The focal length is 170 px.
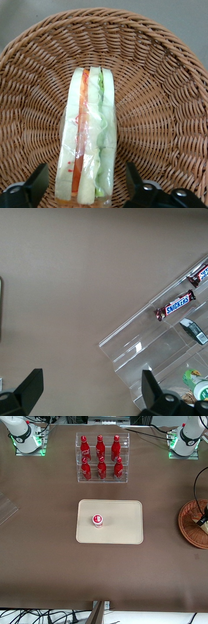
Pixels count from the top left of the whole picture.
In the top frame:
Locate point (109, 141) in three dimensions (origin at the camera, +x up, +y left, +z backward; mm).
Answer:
(-33, -5, -149)

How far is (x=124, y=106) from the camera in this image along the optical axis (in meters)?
0.232

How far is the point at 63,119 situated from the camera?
0.169 metres

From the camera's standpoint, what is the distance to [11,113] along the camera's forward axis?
0.237m

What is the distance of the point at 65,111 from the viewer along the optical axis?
0.175m

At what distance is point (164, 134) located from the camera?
0.740ft

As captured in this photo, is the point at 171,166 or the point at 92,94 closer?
the point at 92,94

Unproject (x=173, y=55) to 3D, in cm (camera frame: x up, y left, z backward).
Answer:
(5.2, -7.5, -18.3)

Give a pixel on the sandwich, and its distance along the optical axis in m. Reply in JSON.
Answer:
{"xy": [88, 139], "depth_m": 0.144}

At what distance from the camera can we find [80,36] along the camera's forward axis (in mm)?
211

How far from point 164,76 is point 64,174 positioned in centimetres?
16.1

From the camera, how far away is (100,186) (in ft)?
0.411

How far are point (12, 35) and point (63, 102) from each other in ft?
0.466

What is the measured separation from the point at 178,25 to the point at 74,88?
172 mm

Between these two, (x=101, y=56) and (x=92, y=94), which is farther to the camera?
(x=101, y=56)

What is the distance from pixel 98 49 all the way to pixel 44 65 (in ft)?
0.261

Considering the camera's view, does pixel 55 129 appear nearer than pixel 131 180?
No

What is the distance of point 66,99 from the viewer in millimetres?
232
